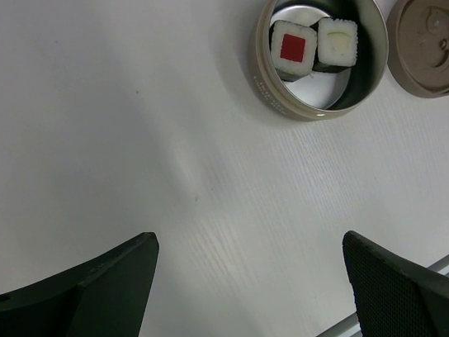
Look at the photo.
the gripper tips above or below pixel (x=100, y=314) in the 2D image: above
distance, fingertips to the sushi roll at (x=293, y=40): 20.1 centimetres
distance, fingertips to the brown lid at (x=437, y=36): 33.6 centimetres
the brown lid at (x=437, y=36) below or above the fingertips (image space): above
